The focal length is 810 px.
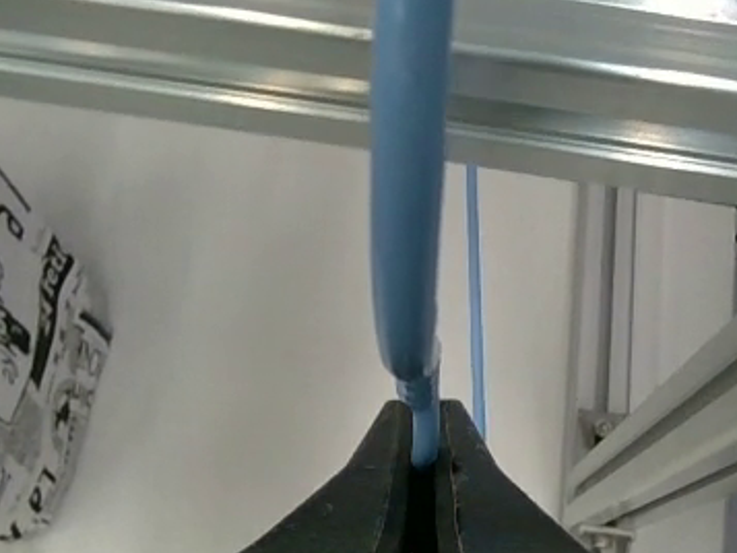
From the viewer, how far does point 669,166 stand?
0.377ft

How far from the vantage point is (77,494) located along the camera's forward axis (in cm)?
57.5

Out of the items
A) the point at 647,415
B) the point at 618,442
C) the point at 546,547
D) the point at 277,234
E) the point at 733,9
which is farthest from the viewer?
the point at 277,234

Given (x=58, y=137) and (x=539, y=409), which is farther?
(x=58, y=137)

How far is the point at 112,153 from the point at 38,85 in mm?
571

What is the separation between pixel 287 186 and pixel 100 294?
0.16 meters

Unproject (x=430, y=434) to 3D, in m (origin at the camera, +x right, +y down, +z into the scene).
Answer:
(0.009, 0.023, 0.119)

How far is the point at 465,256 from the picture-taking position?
24.67 inches

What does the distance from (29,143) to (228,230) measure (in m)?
0.18

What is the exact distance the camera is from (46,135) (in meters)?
0.69

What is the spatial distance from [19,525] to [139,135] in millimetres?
316

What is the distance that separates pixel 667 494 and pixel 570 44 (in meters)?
0.31

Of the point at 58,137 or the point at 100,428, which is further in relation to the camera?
the point at 58,137

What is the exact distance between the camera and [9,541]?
56.8 cm

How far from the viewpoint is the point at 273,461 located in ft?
1.89

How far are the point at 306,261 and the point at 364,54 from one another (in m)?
0.53

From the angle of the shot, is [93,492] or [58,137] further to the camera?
[58,137]

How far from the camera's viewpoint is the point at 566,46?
0.337 feet

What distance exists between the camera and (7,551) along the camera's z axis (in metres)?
0.57

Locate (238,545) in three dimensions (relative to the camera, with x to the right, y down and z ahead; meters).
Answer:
(-0.088, 0.184, 0.555)

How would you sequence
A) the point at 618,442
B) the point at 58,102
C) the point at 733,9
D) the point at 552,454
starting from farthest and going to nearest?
the point at 552,454
the point at 618,442
the point at 58,102
the point at 733,9

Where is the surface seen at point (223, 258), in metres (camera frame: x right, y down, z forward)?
(-0.109, -0.013, 0.636)

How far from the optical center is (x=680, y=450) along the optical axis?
11.04 inches
